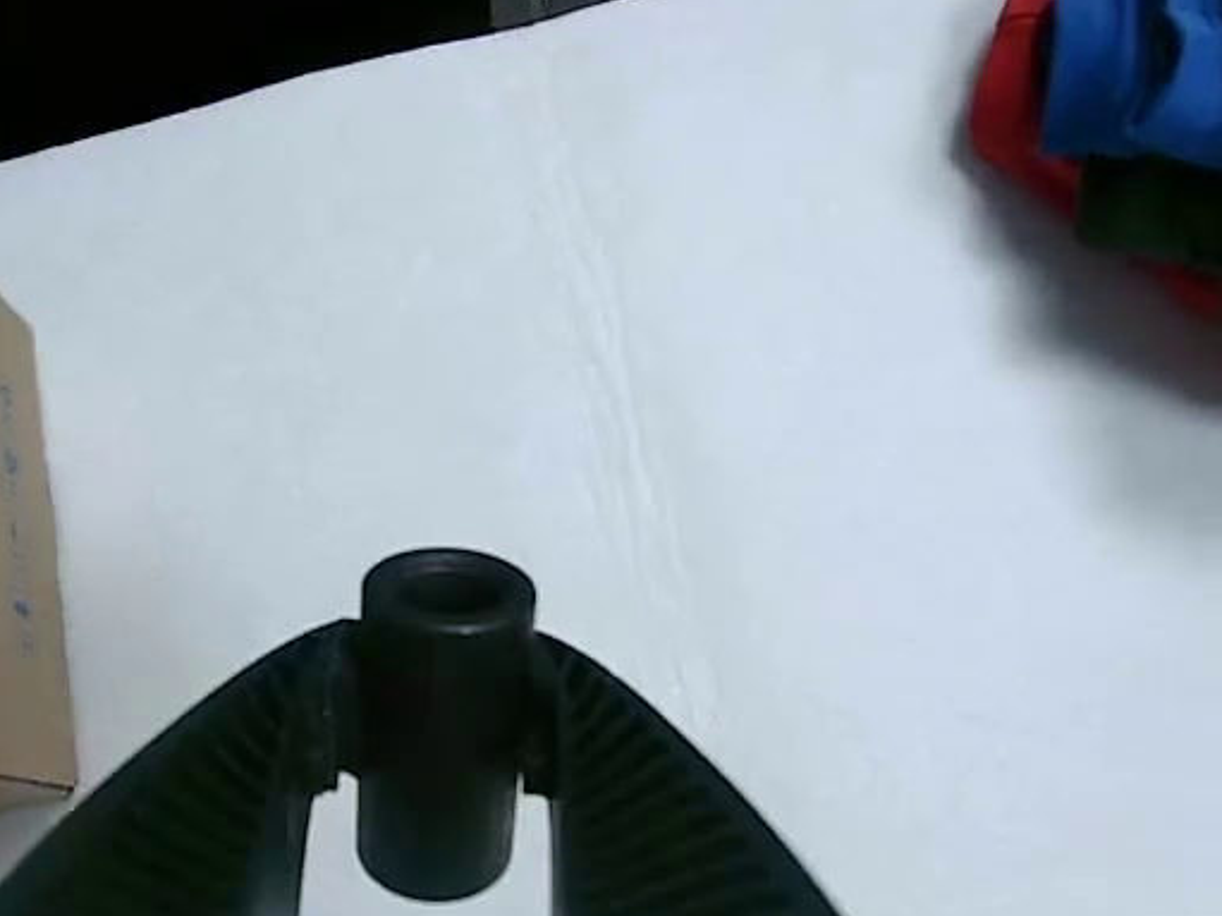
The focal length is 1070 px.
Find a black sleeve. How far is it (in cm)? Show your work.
Position in the image: (441, 735)
Edge pixels: (445, 899), (460, 550)
Span in pixels = √((460 − 445)² + (899 − 550)²) = 349 px
Actual span ≈ 4.3 cm
Depth = focal length × actual span ÷ span in pixels = 1070 × 4.3 ÷ 349 = 13.2 cm
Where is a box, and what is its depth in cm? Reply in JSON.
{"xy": [1, 529], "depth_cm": 29.6}
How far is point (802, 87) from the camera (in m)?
0.358
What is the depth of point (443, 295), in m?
0.347
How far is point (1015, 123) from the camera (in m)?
0.325
